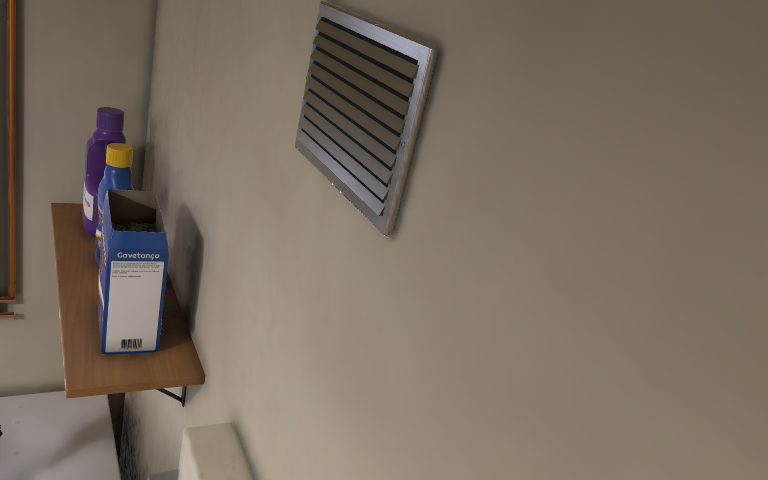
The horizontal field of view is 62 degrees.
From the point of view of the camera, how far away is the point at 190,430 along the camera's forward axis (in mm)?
932

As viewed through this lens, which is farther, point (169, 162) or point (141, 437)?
point (141, 437)

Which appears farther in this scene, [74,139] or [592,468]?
[74,139]

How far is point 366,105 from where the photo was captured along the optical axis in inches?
22.67

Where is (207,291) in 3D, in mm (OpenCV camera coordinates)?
(-308, 90, 1112)

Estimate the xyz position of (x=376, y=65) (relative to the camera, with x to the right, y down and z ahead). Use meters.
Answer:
(-0.007, -0.155, 0.564)

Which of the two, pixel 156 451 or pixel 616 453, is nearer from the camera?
pixel 616 453

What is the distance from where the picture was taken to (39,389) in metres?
1.856

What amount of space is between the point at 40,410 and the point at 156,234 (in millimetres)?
1039

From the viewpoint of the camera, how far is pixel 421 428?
51.5 centimetres

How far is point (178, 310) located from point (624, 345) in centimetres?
109.0

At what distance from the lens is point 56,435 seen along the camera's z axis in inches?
66.82

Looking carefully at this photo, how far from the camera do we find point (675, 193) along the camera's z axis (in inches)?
12.43

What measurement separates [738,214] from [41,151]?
5.404 feet

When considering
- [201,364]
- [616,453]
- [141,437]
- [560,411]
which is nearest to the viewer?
[616,453]

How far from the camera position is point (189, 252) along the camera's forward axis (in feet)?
4.048

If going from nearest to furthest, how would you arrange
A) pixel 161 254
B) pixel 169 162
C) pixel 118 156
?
pixel 161 254, pixel 118 156, pixel 169 162

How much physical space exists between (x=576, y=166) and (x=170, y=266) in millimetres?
1176

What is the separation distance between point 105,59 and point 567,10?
1.439m

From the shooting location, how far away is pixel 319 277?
2.275 feet

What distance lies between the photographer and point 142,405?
1.704 m

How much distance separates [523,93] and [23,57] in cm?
144.0

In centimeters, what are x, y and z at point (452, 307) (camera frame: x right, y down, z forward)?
(5.2, 5.1, 47.9)
